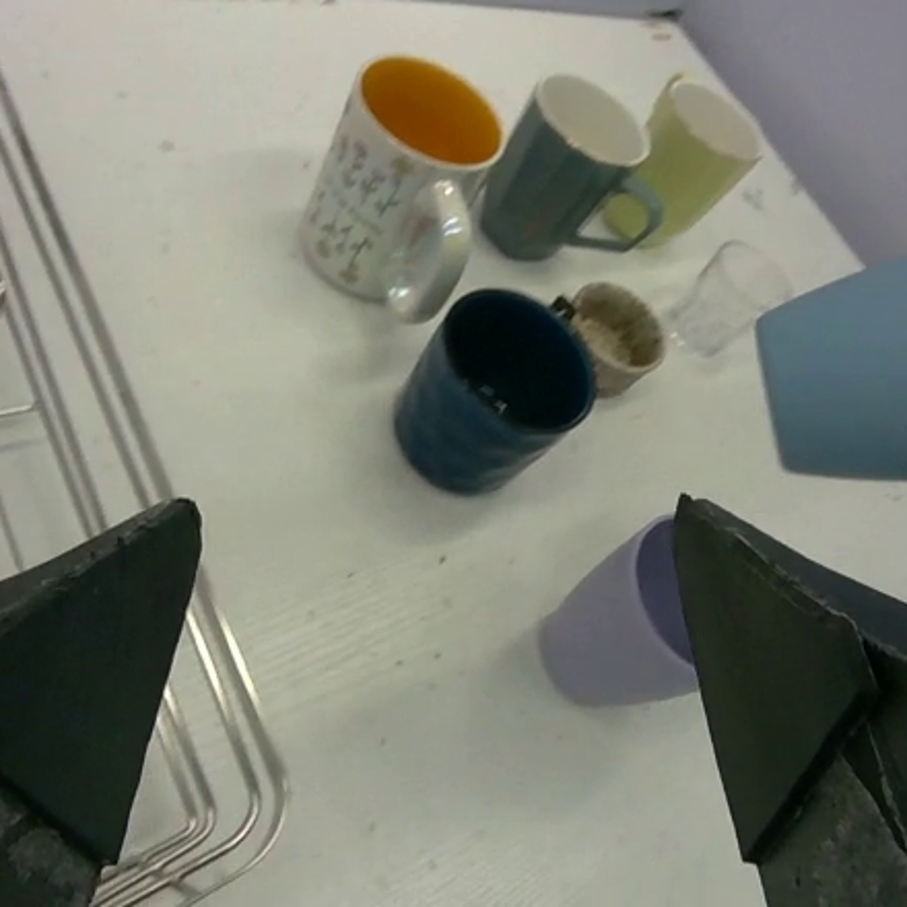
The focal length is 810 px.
Does the lavender cup near (615, 619) lie to the left of the claw here? Return JSON.
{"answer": false}
which way should the small beige pot near (619, 330) move sideways to be horizontally centered in the image? one word please. Return JSON.
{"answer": "left"}
does moving the small beige pot near (619, 330) to the lavender cup near (615, 619) mean bringing it closer to the camera or farther from the camera? Return JSON.
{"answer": "closer"}
The small beige pot near (619, 330) doesn't move. Which direction in the frame, up or down, does the lavender cup near (615, 619) have to travel to reach it? Return JSON.
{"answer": "up"}
